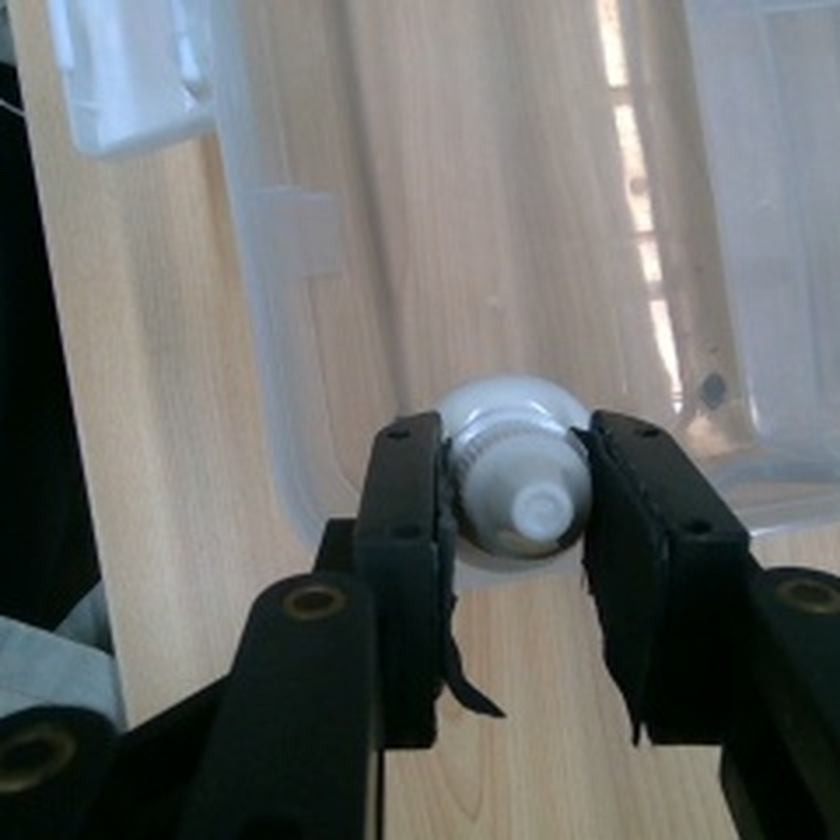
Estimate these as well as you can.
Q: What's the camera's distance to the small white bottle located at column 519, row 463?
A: 9.6 centimeters
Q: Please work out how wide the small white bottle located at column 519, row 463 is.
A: 1.7 centimeters
